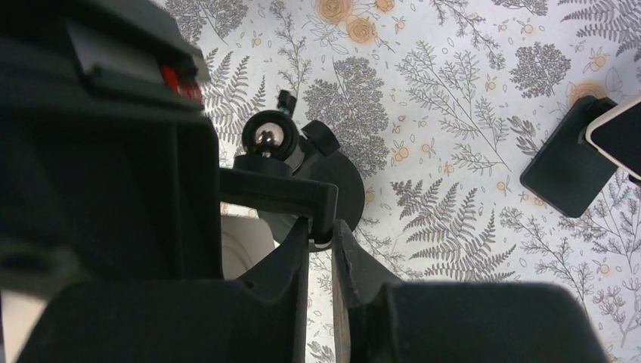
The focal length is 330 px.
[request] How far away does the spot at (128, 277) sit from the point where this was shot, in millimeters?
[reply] About 66 mm from the camera.
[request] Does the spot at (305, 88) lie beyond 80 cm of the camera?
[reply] No.
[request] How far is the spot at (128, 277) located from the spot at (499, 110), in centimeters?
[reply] Just about 37.4 cm.
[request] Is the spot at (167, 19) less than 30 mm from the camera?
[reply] No.
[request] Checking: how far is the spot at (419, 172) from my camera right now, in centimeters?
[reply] Maybe 35.0 cm.
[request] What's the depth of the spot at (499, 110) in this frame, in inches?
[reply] I'd estimate 13.6 in.
